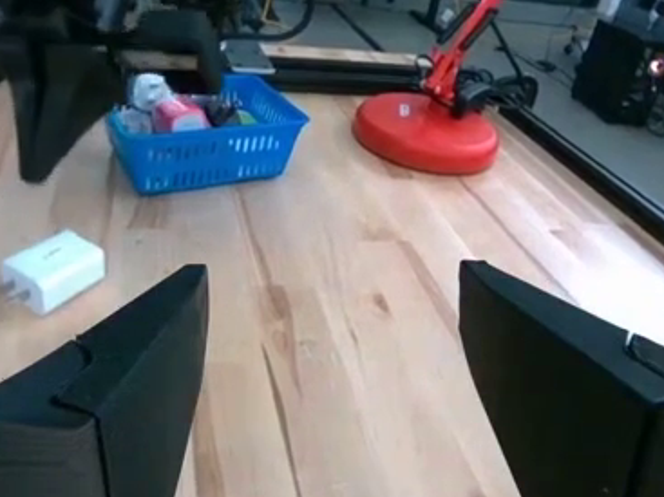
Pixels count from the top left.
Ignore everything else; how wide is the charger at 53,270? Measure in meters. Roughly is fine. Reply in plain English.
0.04 m
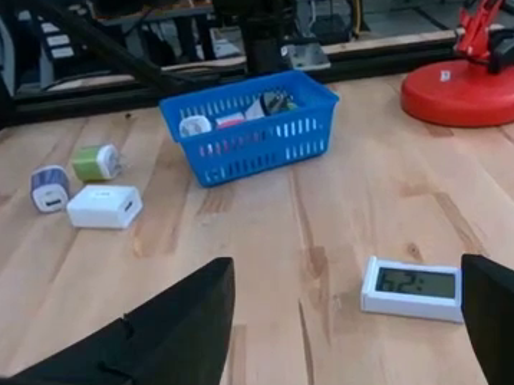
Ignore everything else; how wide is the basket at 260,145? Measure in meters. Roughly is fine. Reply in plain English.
0.14 m
